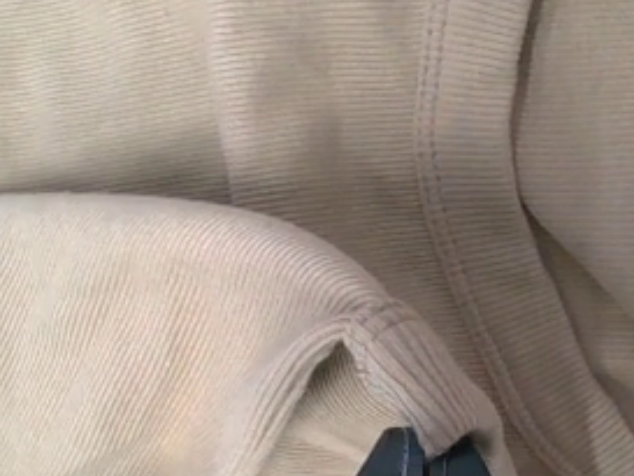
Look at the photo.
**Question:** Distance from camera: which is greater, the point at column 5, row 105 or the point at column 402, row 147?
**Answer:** the point at column 5, row 105

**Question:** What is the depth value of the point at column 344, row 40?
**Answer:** 0.206 m

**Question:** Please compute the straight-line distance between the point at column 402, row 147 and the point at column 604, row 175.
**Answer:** 0.045 m

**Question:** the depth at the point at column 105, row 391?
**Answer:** 0.220 m

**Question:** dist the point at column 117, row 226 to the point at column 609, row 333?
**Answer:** 0.111 m

